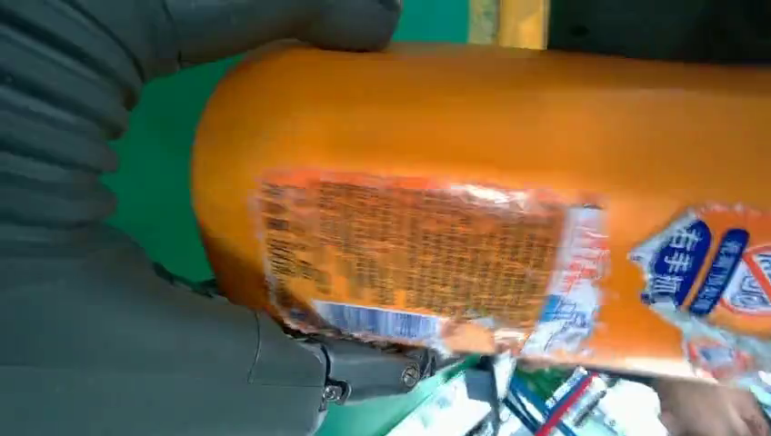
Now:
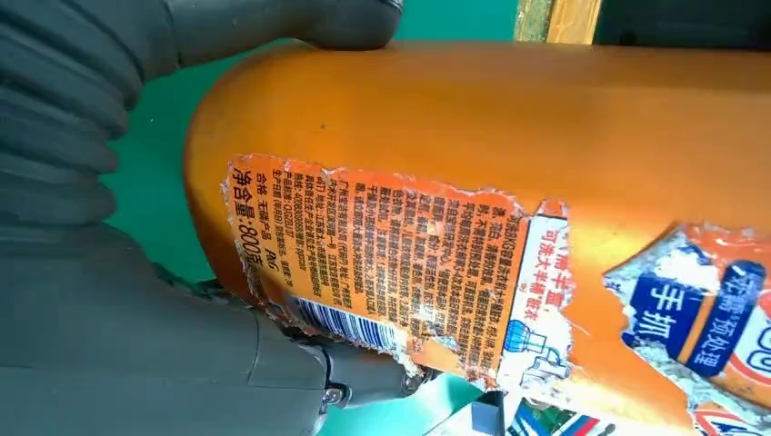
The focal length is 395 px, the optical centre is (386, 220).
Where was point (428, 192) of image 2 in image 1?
moved
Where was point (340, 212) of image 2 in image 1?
moved
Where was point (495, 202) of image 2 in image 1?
moved
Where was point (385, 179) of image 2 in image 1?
moved
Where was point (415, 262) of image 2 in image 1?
moved
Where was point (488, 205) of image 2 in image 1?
moved
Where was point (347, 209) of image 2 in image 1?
moved
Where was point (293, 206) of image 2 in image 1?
moved
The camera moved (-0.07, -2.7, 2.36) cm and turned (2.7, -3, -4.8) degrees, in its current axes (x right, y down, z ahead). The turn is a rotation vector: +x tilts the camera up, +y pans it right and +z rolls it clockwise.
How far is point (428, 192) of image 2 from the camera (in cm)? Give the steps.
In image 1: it moved, so can't triangulate
Depth ≈ 7.6 cm
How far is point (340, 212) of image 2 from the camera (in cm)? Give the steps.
In image 1: it moved, so can't triangulate
Depth ≈ 8.5 cm
